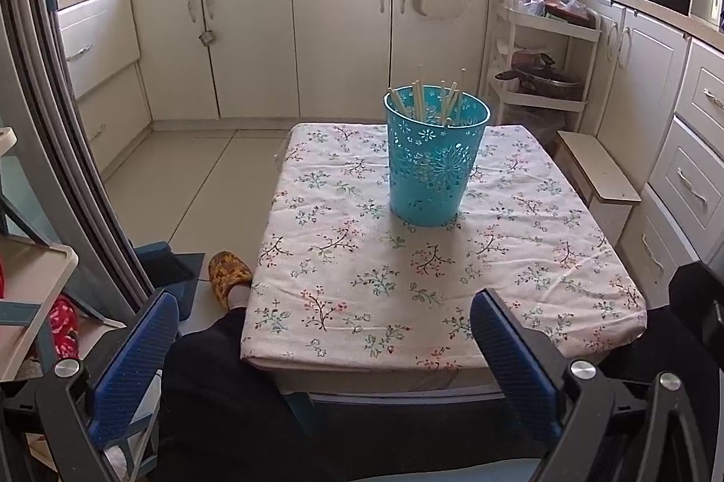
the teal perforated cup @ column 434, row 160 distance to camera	41.0 cm
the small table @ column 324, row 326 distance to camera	35.9 cm
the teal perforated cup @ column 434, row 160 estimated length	19.5 cm
